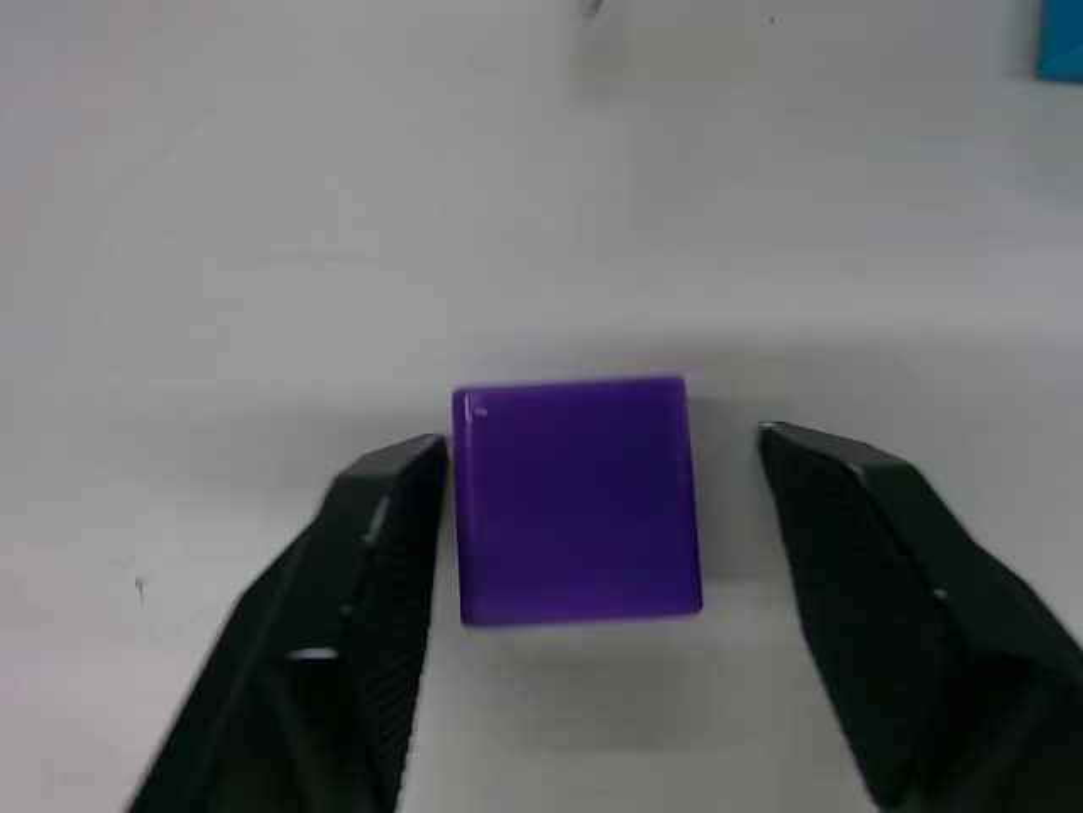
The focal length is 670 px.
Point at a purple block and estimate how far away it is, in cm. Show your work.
Pixel: (572, 473)
Endpoints: (571, 384), (582, 620)
Size in pixels = √((582 − 571)² + (620 − 384)²) = 236 px
Actual size ≈ 3.0 cm
Distance = focal length × actual size ÷ size in pixels = 670 × 3.0 ÷ 236 = 8.5 cm
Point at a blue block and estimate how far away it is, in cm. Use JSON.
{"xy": [1055, 63], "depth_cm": 10.4}
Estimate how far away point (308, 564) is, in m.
0.066
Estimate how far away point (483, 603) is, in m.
0.083
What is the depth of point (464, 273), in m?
0.105
